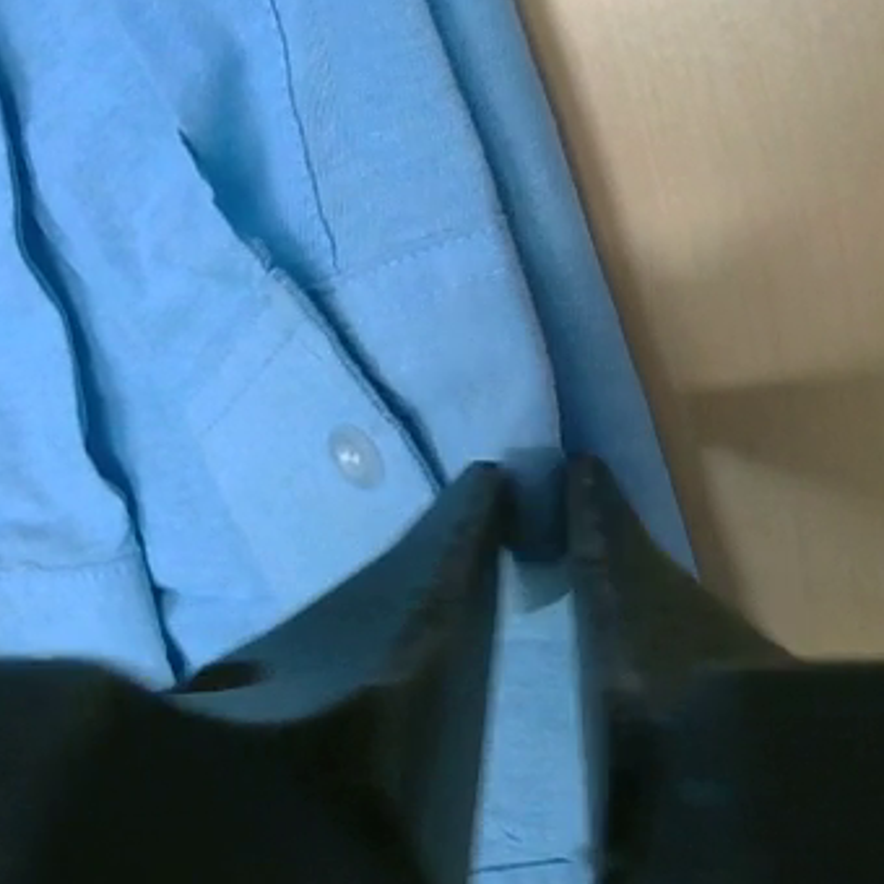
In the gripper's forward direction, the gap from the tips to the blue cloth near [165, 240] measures 2.1 in.
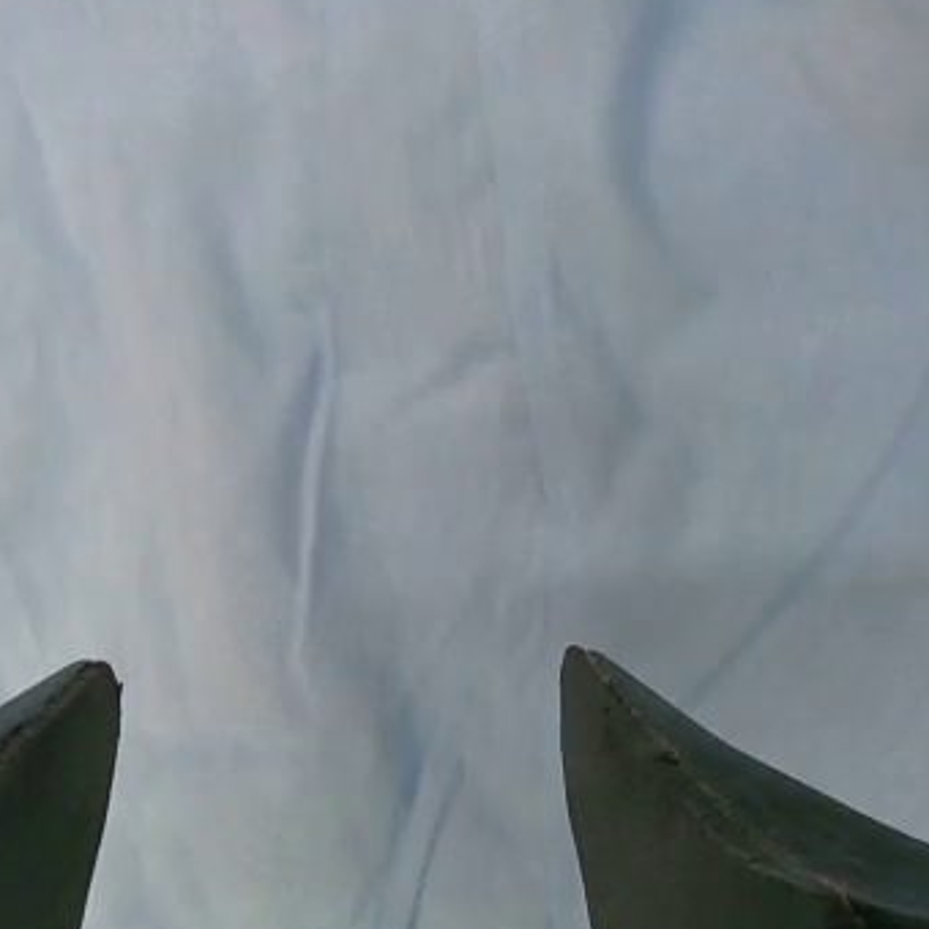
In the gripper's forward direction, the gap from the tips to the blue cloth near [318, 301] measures 4.7 in.
